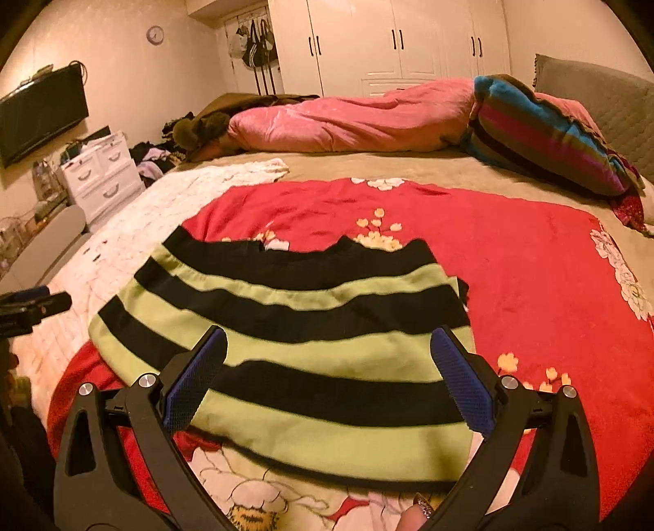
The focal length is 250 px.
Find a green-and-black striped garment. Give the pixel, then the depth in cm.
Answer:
(303,343), 21.4 cm

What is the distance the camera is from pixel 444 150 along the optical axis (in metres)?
0.680

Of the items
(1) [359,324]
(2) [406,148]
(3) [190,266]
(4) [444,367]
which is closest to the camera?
(4) [444,367]

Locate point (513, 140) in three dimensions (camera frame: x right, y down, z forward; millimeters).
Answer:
(471, -300, 450)

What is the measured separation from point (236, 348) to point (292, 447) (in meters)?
0.113

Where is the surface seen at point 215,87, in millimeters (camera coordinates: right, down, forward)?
(-1398, -2168, 2393)

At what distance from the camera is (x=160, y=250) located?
298 mm

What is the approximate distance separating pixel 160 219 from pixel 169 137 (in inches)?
75.14

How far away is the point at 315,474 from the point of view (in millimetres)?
130

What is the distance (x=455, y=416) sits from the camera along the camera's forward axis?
140 millimetres

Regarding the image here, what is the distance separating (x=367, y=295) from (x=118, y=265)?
1.733ft

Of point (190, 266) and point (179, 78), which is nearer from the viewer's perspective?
point (190, 266)

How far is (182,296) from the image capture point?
270mm

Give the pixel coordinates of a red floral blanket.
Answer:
(531, 266)

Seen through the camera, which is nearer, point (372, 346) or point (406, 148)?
point (372, 346)

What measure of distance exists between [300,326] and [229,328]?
75 mm

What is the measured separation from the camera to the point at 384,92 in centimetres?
203.4

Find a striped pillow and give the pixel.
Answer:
[544,135]

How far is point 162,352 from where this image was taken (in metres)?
0.214

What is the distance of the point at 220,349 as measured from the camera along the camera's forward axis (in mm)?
99
